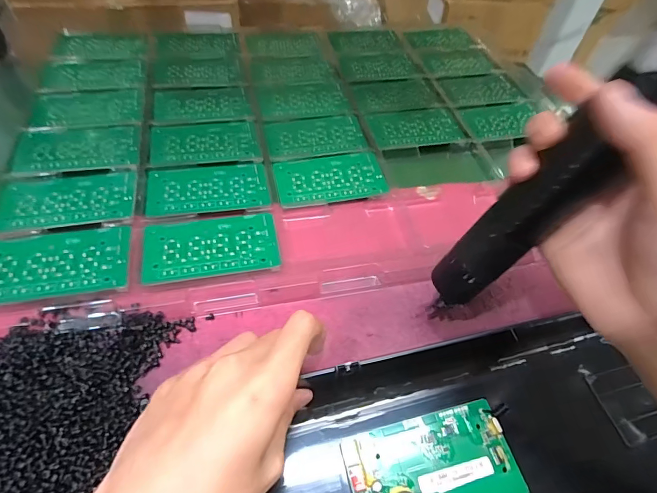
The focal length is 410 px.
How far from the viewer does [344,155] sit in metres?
0.423

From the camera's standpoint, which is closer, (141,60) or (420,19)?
(141,60)

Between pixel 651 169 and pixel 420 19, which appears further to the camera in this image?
pixel 420 19

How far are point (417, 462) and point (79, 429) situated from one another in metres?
0.208

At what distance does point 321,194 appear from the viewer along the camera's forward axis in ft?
1.291

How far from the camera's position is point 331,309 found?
0.325 meters

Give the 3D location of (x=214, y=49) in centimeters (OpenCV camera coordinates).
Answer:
(-14.8, -25.6, 53.7)

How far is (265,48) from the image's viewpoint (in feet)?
1.815

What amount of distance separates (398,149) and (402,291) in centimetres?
17.5

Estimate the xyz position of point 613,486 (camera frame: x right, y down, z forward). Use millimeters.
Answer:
(208, 175, 292)

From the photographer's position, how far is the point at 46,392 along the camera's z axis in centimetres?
26.1

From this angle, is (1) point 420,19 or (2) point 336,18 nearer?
(1) point 420,19

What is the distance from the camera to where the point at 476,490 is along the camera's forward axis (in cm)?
25.0

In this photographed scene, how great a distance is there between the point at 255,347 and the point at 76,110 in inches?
14.19

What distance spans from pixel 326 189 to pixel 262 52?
0.264m

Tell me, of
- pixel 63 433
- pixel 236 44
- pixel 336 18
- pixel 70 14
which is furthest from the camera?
pixel 336 18

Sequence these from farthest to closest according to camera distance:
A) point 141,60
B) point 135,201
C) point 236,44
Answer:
point 236,44, point 141,60, point 135,201

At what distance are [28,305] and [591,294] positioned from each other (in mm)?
363

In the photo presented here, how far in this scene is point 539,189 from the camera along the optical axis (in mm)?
220

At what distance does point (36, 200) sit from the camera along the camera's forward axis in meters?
0.356

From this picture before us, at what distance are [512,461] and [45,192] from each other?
1.382 ft

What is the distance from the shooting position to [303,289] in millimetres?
332

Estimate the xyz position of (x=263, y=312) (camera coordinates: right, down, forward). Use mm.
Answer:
(-50, 52, 320)
